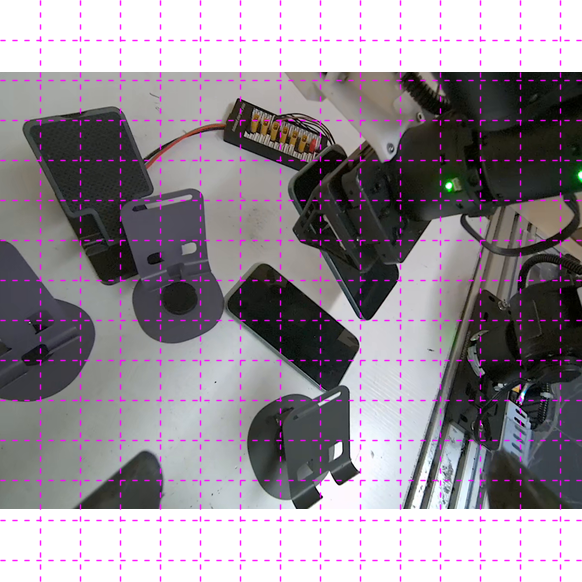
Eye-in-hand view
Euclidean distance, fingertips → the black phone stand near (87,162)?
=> 282 millimetres
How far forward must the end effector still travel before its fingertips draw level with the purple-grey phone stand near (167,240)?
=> 190 millimetres
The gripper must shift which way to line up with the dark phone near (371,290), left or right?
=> Right
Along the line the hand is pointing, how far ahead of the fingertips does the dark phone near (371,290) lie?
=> 221 millimetres
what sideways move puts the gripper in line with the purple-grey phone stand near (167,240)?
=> Left 129 millimetres
